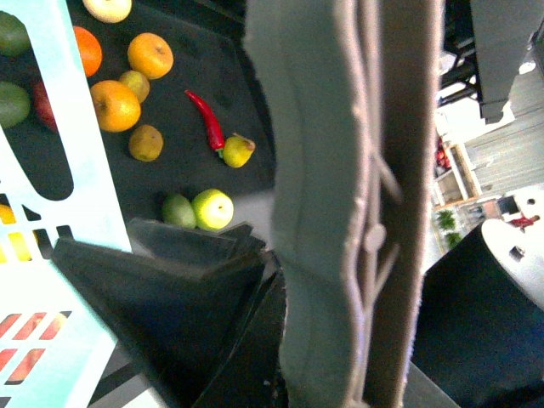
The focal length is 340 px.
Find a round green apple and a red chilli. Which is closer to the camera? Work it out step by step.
Round green apple: at (212, 209), depth ≈ 60.6 cm
Red chilli: at (207, 120), depth ≈ 73.8 cm
Depths: 60.6 < 73.8
Closer to the camera: round green apple
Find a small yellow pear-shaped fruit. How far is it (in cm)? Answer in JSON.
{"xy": [240, 150], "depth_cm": 72.9}
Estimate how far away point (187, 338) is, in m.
0.10
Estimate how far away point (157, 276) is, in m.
0.10
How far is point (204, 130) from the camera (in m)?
0.74
